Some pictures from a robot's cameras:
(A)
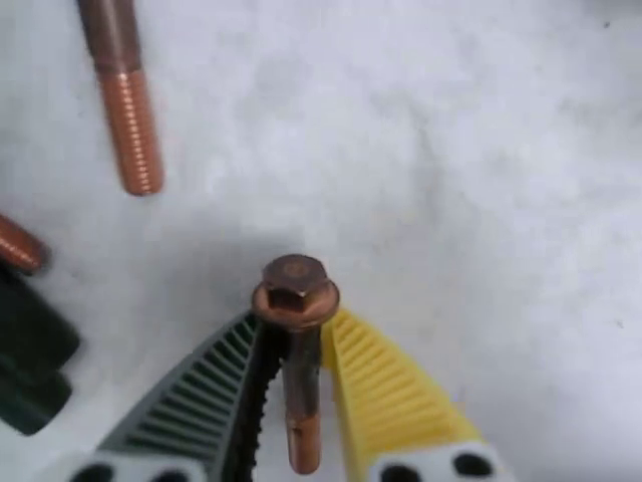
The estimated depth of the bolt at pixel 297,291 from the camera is 104 mm.
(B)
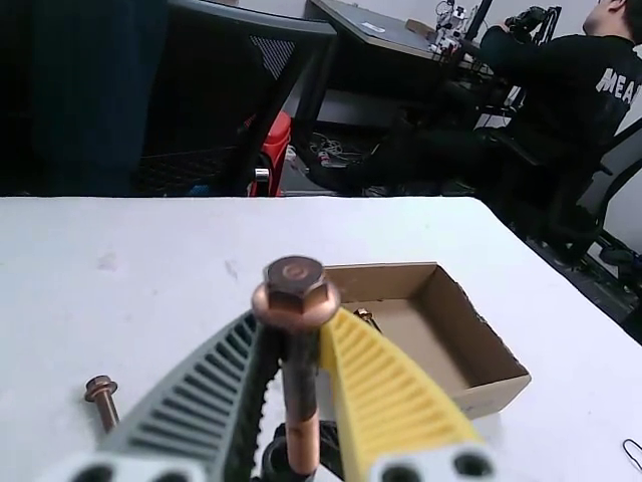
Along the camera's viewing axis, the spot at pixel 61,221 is 419 mm out.
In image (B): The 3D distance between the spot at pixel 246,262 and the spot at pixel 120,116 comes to 196 mm.
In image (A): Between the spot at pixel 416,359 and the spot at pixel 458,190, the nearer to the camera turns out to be the spot at pixel 458,190.
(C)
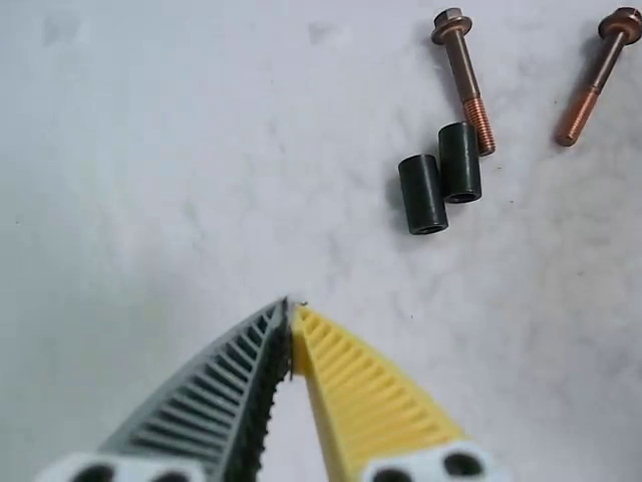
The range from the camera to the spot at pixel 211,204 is 222 mm.
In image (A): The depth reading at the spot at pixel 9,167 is 113 mm.
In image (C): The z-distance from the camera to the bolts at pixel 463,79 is 221 mm.
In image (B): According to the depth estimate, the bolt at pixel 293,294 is 106 mm from the camera.
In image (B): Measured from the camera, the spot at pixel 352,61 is 2202 mm away.
